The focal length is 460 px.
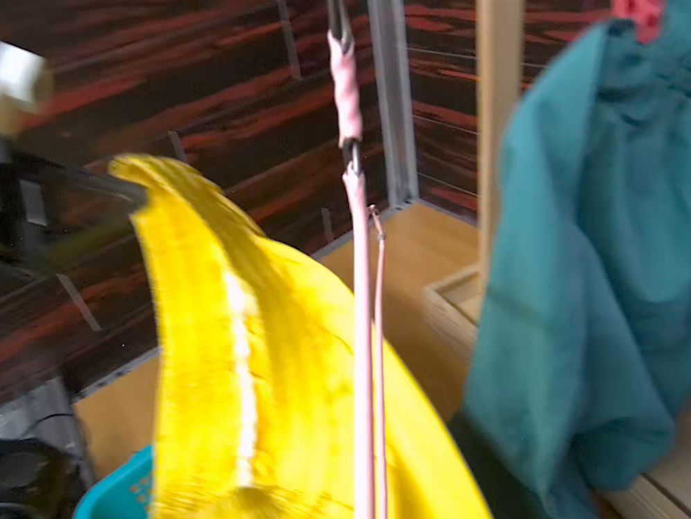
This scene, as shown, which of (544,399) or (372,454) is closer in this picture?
(372,454)

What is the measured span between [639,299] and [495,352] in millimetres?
102

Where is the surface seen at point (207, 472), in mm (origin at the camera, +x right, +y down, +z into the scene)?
(-94, 137, 305)

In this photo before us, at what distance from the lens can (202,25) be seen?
0.71 metres

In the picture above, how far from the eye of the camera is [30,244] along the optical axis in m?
0.31

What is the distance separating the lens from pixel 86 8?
0.62 m

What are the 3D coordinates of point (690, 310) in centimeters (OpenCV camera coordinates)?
(27.0, 3.9, 35.6)

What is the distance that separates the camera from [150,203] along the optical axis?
343 millimetres

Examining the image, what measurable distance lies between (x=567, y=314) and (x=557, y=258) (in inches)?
1.27

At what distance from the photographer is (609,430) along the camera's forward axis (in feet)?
1.20

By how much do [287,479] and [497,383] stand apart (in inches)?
6.13

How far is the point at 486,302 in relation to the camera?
29.2 centimetres

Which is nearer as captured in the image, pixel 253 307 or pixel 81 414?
pixel 253 307

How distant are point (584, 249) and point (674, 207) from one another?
2.89 inches

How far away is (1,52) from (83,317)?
0.51 m

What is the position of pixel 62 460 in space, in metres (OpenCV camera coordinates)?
(-0.284, 0.190, 0.451)

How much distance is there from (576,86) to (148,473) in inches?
18.54

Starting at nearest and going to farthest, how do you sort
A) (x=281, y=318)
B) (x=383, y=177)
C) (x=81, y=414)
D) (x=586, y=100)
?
(x=586, y=100) < (x=281, y=318) < (x=81, y=414) < (x=383, y=177)

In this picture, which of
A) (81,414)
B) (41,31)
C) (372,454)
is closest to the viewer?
(372,454)

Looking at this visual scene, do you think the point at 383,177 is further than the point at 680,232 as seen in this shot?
Yes

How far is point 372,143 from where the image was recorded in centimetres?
96.6

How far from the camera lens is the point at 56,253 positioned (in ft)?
1.05

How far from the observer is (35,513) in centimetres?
40.4
